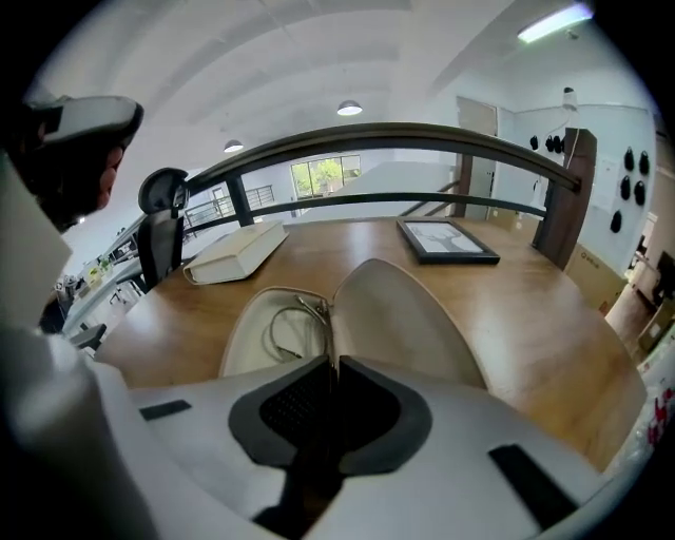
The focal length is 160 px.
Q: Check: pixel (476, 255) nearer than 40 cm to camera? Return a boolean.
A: true
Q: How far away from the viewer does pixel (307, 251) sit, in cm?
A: The camera sees pixel (307, 251) at a depth of 30.6 cm.
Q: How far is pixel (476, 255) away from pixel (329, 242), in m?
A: A straight line from pixel (476, 255) to pixel (329, 242) would be 0.276 m long.
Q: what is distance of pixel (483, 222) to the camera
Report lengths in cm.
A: Pixel (483, 222) sits 37.6 cm from the camera.
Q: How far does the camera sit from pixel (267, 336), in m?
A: From where the picture was taken, pixel (267, 336) is about 0.124 m away.
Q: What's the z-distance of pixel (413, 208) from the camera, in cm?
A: Pixel (413, 208) appears at a camera distance of 171.5 cm.
